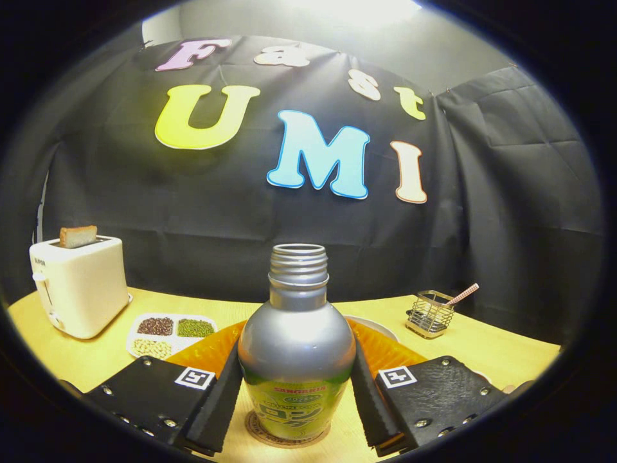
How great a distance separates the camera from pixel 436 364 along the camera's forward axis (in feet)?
0.209

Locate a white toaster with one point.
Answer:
(79, 286)

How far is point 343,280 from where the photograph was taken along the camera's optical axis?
0.634 meters

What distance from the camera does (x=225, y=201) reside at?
0.512 metres

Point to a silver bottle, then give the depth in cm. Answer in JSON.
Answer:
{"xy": [296, 341], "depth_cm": 8.6}

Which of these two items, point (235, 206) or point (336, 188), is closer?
point (235, 206)

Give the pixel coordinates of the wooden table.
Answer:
(490, 350)

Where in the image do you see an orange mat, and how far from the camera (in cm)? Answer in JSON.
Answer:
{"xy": [207, 350], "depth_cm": 9.0}

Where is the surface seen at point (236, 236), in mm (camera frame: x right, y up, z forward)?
(-187, -13, 524)

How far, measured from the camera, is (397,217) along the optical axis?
0.721 m

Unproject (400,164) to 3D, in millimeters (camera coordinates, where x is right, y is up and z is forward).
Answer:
(363, 304, 734)

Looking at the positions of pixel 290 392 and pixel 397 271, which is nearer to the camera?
pixel 290 392

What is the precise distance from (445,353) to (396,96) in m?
1.145

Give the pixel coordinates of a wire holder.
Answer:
(430, 314)

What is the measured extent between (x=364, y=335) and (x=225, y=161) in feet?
1.811

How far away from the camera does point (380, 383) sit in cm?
6.1

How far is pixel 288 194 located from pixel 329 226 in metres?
0.157

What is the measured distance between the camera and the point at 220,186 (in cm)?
50.6

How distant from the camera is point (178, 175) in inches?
18.44

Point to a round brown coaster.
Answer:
(264, 439)

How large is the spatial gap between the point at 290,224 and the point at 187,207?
0.930 feet

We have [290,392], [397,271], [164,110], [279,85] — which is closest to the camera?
[290,392]

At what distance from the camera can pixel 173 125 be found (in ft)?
1.457
